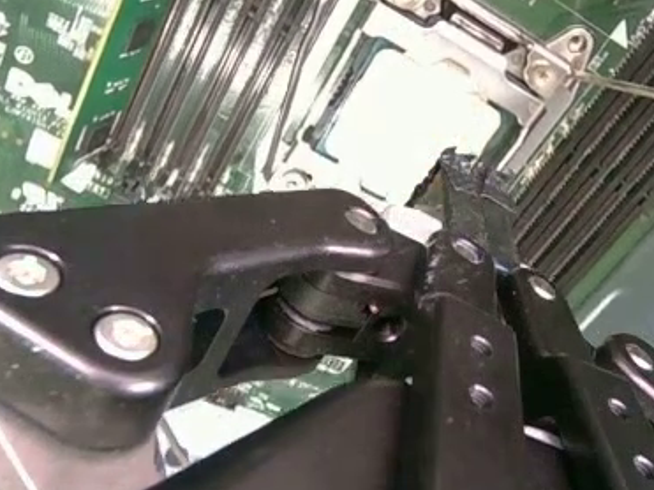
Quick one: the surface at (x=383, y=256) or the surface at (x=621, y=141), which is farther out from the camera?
The surface at (x=621, y=141).
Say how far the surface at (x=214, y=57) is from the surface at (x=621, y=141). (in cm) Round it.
13 cm.
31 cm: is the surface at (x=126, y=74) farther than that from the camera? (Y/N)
N.
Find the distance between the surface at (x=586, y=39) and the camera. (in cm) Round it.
20 cm.
